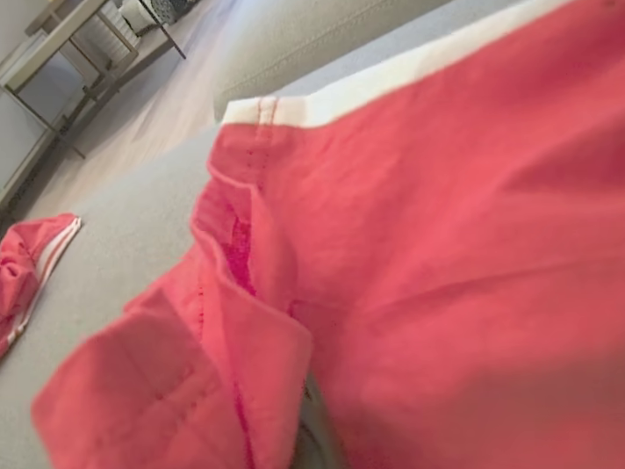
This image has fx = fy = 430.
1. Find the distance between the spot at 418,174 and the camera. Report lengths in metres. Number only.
0.12
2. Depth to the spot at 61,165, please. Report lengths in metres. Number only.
2.34
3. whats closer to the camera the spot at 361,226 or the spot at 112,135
spot at 361,226
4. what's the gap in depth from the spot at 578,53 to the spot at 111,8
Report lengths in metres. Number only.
2.93
